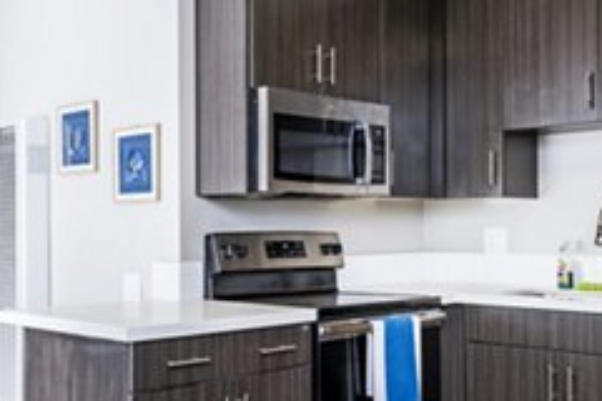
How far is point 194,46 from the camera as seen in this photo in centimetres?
343

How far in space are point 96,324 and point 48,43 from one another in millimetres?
2108

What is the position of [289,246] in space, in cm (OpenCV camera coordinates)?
(-5, 20, 365)

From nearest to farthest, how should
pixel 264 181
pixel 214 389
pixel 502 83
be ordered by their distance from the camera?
1. pixel 214 389
2. pixel 264 181
3. pixel 502 83

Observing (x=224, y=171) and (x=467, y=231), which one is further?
(x=467, y=231)

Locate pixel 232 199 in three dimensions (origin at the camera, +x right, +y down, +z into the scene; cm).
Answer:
(-29, 0, 352)

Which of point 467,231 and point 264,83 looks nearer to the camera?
point 264,83

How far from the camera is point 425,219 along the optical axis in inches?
176

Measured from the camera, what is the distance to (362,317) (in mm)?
3117

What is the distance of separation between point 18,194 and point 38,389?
1554mm

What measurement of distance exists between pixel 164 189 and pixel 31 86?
1.26 meters

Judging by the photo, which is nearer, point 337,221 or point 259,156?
point 259,156

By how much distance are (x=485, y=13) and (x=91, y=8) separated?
1798mm

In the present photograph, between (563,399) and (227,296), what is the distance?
54.2 inches

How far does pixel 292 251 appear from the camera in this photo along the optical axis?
3.65 m

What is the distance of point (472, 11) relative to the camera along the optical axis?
399 centimetres

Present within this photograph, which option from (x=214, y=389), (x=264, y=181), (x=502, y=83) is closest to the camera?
(x=214, y=389)

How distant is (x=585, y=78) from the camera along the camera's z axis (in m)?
3.56

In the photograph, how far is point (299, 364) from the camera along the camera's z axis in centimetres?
289

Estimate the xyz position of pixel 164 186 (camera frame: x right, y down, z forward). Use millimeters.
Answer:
(-549, -52, 3399)

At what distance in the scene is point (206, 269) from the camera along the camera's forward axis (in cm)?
340

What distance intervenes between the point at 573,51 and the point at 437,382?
1.51 m

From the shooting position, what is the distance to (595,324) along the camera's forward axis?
124 inches
